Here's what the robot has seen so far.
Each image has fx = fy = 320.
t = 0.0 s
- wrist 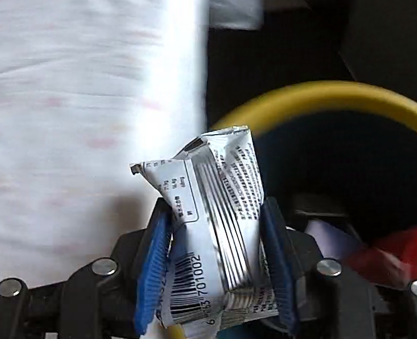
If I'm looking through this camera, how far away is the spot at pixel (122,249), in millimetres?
Approximately 94 millimetres.
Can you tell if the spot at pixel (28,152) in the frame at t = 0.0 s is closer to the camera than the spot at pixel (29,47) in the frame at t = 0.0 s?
Yes.
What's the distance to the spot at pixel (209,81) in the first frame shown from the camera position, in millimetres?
Approximately 1015 millimetres.
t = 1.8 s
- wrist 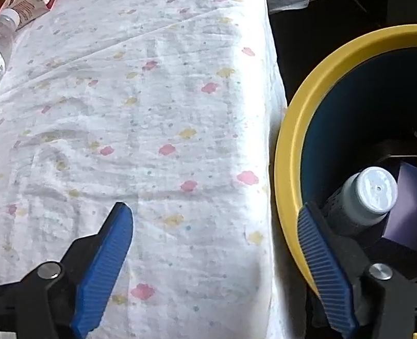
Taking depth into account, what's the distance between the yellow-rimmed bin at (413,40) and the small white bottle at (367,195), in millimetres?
Approximately 128 millimetres.
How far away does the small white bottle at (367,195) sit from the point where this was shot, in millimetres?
Approximately 219 millimetres.
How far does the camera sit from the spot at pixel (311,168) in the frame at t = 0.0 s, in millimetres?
Approximately 262 millimetres.
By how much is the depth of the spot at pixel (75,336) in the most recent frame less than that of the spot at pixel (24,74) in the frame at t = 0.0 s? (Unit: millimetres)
135 millimetres.
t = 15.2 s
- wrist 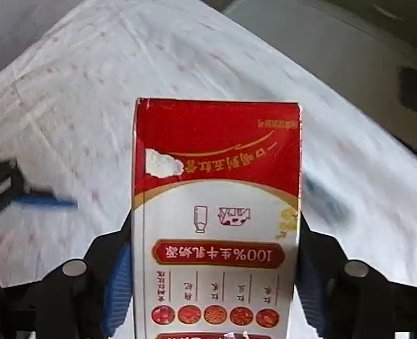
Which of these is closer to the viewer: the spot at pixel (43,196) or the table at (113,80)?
The spot at pixel (43,196).
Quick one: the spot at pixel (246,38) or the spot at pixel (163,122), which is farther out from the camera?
The spot at pixel (246,38).
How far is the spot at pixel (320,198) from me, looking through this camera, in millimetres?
Approximately 286 millimetres.
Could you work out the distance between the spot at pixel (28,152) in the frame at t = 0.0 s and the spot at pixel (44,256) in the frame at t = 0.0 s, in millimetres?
Approximately 66 millimetres.
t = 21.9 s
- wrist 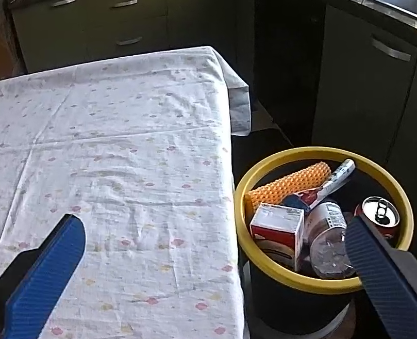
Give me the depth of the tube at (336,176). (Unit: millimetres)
Approximately 407 millimetres.
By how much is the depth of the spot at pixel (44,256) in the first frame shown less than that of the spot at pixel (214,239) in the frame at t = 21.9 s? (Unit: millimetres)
153 millimetres.
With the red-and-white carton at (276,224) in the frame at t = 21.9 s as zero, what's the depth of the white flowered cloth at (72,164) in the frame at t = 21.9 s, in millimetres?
Approximately 57 millimetres.
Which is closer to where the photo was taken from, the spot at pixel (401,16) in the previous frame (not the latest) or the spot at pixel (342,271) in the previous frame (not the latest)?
The spot at pixel (342,271) in the previous frame (not the latest).
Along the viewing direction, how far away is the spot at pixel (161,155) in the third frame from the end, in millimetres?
Approximately 168 millimetres.
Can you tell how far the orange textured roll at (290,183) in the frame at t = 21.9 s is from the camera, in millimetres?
Approximately 409 millimetres.
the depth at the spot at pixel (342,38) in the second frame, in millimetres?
Approximately 966 millimetres.
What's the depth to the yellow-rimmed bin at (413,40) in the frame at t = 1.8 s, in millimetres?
Approximately 195 millimetres.
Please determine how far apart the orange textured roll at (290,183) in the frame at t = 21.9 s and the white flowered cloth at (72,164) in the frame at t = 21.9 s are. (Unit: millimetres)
Approximately 285 millimetres.
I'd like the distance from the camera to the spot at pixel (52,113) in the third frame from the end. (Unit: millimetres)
Approximately 222 millimetres.
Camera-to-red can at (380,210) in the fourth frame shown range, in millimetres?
Approximately 352 millimetres.
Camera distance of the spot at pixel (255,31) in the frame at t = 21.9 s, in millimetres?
Approximately 1435 millimetres.
